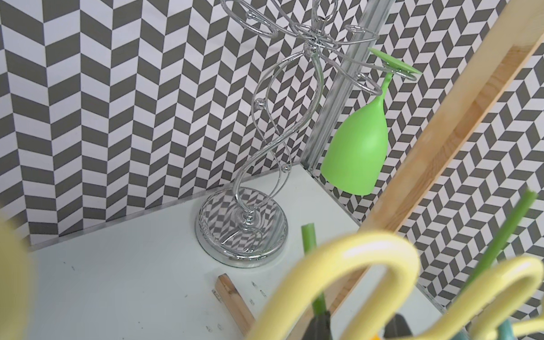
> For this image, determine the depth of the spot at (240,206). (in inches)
Close to 20.7 in.
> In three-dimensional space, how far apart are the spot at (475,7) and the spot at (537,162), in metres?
roughly 0.247 m
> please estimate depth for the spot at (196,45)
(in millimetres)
Around 390 mm.
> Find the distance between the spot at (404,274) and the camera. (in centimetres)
5.9 cm or so.
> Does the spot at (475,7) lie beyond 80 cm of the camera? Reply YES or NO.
NO
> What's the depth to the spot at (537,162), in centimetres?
Depth: 39.5 cm.
